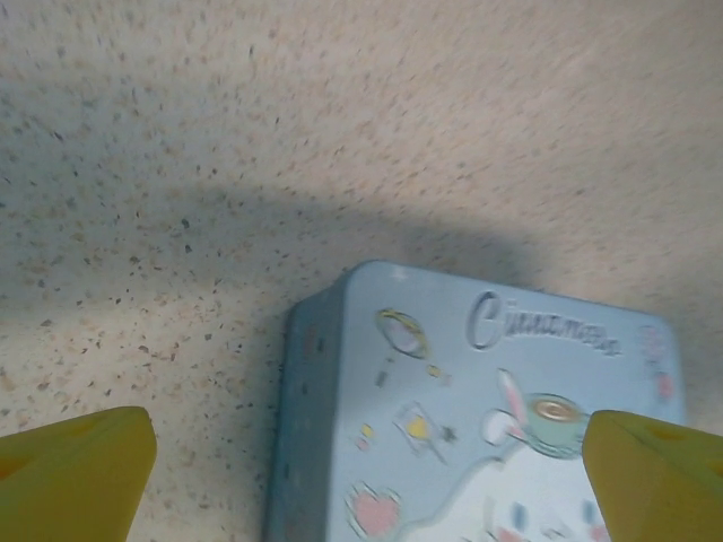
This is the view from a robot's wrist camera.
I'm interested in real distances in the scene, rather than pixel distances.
dist pixel (x=577, y=525) to pixel (x=305, y=41)?
Answer: ~266 millimetres
dist pixel (x=231, y=46) to pixel (x=61, y=468)?
Answer: ~220 millimetres
dist pixel (x=272, y=518) to pixel (x=269, y=439)?
Answer: ~31 millimetres
Note to self: check how much farther pixel (x=644, y=38) is from the camera than pixel (x=577, y=525).
Answer: ~257 millimetres
Along the viewing direction, how far away is pixel (x=305, y=41)?
Answer: ~249 millimetres
Hey, which is nearer the camera, pixel (x=231, y=46) or pixel (x=269, y=439)?
Answer: pixel (x=269, y=439)
